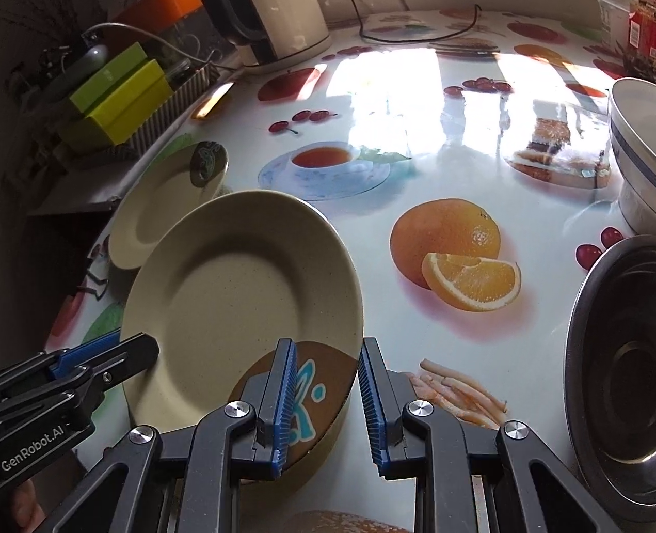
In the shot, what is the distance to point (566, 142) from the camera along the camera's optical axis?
18.1 cm

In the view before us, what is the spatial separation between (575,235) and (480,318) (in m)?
0.084

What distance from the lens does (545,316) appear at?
13.3 centimetres

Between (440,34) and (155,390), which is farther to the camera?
(440,34)

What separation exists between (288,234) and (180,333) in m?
0.081

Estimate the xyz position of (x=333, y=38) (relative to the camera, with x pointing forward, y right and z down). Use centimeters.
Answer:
(41.8, 1.0, -36.9)

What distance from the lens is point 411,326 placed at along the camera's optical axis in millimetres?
154

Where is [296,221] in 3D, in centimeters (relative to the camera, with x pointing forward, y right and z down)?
(14.8, -1.5, -2.1)

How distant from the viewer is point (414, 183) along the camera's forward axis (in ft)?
0.664

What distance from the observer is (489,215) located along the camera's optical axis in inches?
6.79

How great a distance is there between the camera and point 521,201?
170 millimetres

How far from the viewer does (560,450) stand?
0.097 metres

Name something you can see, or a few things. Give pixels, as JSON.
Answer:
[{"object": "steel basin", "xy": [649, 327]}]

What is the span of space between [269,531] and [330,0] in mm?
736

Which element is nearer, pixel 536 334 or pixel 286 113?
pixel 536 334

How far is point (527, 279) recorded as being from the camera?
0.478ft

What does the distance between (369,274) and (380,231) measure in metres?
0.030

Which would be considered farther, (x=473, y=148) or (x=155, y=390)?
(x=473, y=148)
